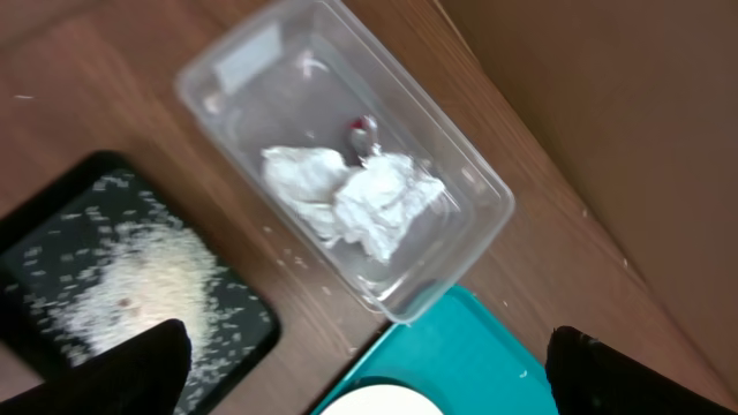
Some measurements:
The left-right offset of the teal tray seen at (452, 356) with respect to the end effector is 0.102 m to the right.
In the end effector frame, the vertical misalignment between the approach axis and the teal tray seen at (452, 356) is 0.296 m down.
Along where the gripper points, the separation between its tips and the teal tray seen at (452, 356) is 0.264 m.
